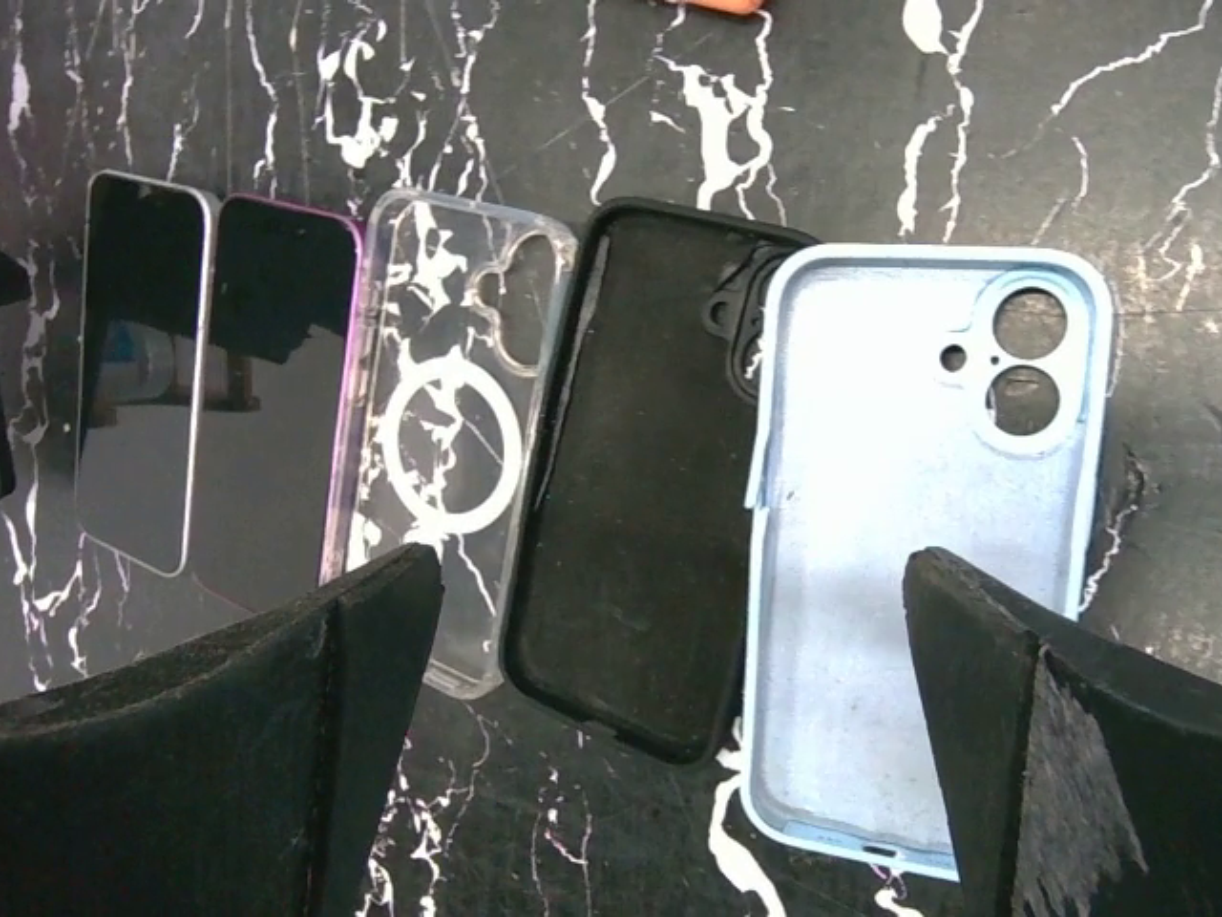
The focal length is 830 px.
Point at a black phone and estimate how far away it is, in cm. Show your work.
Location: (151, 218)
Opposite edges: (130, 558), (153, 181)
Size in pixels = sqrt((153 - 130)^2 + (558 - 181)^2) = 378 px
Real size: about 15.0 cm
Distance from the camera = focal length * real size / size in pixels = 830 * 15.0 / 378 = 32.9 cm
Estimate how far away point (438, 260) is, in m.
0.260
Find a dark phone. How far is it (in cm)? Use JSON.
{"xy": [279, 344], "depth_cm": 28.3}
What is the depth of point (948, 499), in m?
0.197
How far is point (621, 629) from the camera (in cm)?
24.3
